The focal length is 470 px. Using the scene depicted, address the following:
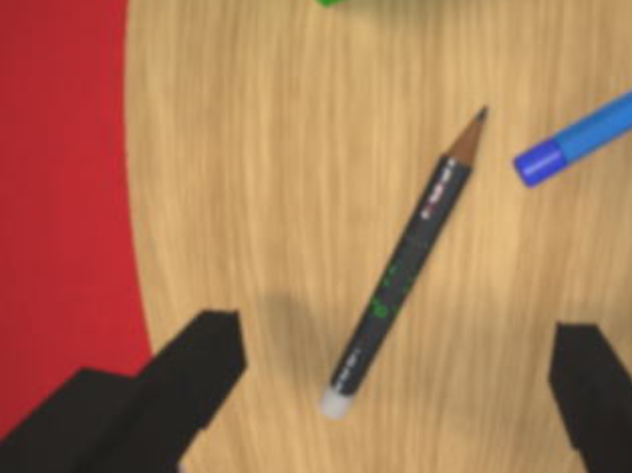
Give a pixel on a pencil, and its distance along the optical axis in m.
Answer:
(403, 268), 0.133 m

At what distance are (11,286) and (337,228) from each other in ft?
5.133

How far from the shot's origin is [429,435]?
0.159m

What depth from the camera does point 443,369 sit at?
150mm

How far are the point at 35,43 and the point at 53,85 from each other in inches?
5.88

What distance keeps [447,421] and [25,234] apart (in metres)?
1.440

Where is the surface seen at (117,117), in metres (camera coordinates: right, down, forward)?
(-0.502, -0.286, 1.074)

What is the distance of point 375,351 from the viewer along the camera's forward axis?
0.475ft

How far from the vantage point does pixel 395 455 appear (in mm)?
165

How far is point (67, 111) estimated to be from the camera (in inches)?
43.47

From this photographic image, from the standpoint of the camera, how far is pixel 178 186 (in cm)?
15.3

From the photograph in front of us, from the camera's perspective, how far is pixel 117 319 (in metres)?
1.236

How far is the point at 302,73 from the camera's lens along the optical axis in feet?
0.440

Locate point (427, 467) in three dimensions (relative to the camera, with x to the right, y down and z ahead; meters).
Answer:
(0.040, 0.091, 0.164)
